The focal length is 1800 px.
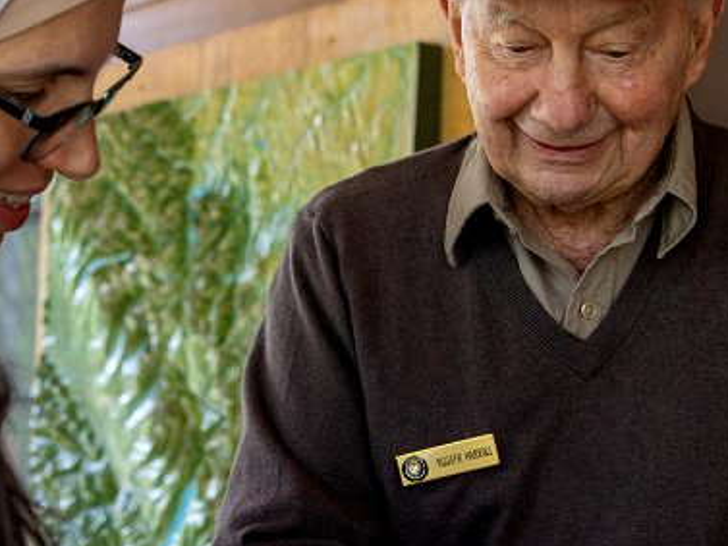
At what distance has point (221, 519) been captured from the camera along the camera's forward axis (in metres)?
1.88

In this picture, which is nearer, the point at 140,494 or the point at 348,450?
the point at 348,450

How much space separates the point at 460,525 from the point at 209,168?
8.55 feet

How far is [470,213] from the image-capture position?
1.97m

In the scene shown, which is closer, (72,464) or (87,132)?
(87,132)

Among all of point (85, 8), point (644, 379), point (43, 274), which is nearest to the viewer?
point (85, 8)

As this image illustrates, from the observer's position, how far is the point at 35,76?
1352mm

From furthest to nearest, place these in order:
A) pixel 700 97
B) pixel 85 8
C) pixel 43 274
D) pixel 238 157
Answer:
pixel 43 274 > pixel 238 157 > pixel 700 97 > pixel 85 8

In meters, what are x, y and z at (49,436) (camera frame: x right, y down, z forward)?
(-0.87, 0.45, 4.92)

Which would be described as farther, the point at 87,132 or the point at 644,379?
the point at 644,379

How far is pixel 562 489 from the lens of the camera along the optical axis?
1.86 meters

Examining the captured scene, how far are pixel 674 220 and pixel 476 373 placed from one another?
267 millimetres

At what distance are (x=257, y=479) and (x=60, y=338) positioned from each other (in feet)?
10.3

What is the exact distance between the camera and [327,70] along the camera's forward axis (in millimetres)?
4016

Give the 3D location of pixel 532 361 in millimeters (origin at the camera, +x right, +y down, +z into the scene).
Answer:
(175, 93, 1904)

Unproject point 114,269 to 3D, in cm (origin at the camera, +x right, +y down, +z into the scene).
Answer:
(-66, -1, 473)

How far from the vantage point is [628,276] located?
194cm

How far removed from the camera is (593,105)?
1.90 meters

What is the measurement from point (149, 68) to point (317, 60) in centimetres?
80

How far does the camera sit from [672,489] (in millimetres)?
1845

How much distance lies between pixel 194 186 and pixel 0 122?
10.2ft

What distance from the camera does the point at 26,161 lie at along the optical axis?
1389 mm

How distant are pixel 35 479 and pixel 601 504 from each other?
133 inches
